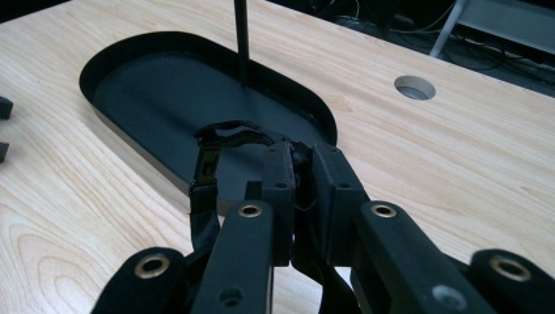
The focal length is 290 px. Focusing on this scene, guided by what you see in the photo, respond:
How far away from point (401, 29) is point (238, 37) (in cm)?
184.3

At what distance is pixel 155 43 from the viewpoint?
0.365m

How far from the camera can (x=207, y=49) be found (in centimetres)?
35.5

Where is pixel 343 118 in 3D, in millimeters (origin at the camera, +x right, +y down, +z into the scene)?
(72, -42, 309)

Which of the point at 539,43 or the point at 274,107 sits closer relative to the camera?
the point at 274,107

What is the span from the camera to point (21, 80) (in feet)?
1.111

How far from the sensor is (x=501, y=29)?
4.198 feet

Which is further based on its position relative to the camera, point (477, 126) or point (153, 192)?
point (477, 126)

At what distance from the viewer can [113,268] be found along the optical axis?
0.202m

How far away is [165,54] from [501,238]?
412 mm

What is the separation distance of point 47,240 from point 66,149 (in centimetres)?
9.6

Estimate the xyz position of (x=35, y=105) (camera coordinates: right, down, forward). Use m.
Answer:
(-0.266, -0.057, 0.312)

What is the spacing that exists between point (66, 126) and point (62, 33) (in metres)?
0.213

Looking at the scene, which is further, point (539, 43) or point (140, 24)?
point (539, 43)

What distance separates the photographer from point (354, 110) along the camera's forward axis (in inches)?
12.51

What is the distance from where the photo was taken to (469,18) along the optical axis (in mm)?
1321

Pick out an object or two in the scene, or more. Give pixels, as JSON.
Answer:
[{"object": "strap", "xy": [212, 177]}]

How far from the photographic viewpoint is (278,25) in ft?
1.449
